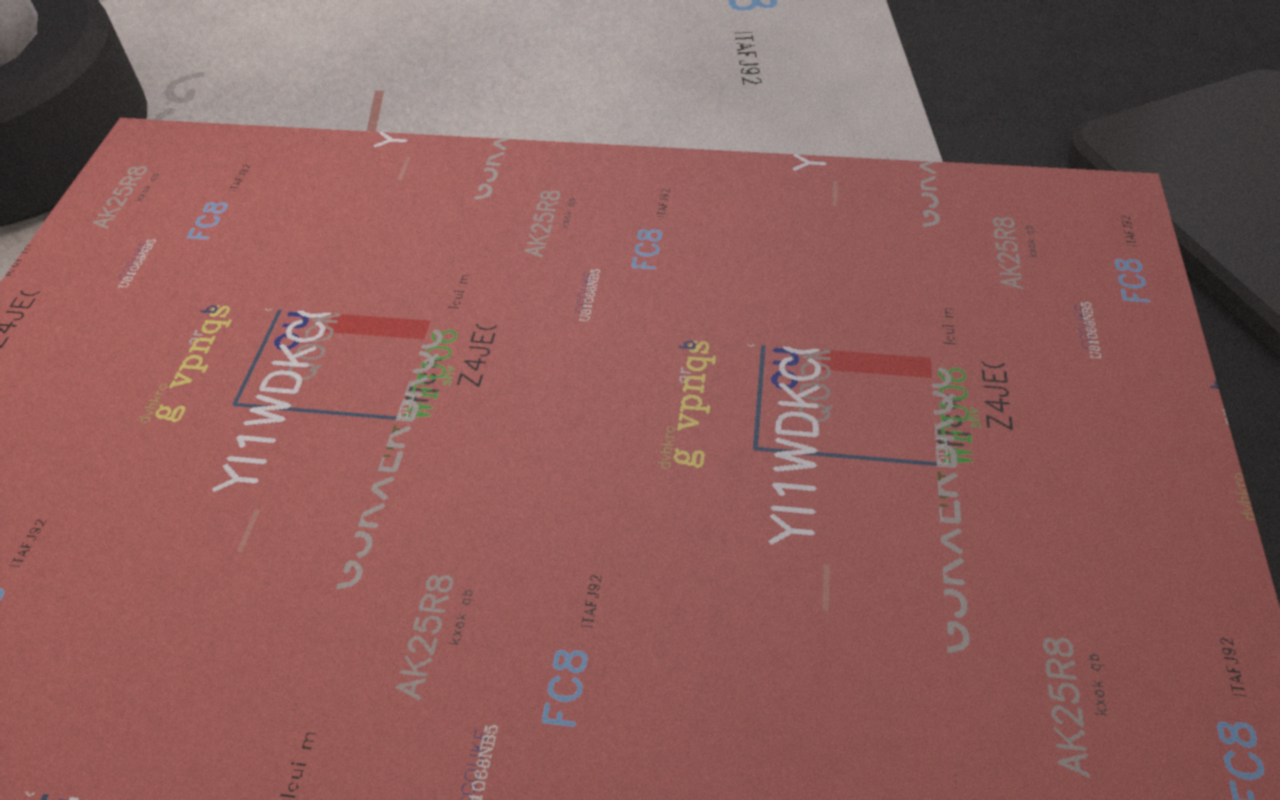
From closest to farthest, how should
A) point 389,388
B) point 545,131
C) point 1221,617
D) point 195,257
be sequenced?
1. point 1221,617
2. point 389,388
3. point 195,257
4. point 545,131

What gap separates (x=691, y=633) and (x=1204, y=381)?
10.9 cm

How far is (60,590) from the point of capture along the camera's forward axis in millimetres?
174

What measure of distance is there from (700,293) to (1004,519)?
74 millimetres

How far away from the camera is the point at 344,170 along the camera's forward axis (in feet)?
0.80

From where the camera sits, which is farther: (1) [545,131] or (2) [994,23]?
(2) [994,23]

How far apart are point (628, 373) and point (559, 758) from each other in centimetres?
7.5

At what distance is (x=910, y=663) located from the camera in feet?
0.53

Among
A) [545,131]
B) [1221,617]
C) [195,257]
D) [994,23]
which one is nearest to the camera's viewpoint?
[1221,617]

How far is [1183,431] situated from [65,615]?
0.20m

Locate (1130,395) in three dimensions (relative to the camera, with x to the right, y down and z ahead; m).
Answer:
(0.091, -0.001, 0.193)

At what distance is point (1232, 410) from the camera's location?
9.18 inches

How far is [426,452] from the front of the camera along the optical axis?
7.48 inches

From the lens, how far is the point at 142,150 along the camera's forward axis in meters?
0.25

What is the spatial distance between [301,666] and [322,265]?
0.09 metres

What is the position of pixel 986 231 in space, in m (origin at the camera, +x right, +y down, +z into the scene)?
(0.074, -0.036, 0.222)

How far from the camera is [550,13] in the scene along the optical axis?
1.136 ft

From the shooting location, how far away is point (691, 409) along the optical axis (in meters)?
0.19

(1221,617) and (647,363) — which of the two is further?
(647,363)

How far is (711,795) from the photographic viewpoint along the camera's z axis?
14.9 cm

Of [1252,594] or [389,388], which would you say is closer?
[1252,594]

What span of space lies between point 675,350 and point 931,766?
0.293ft

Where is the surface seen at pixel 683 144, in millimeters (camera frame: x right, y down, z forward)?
(13, -73, 300)
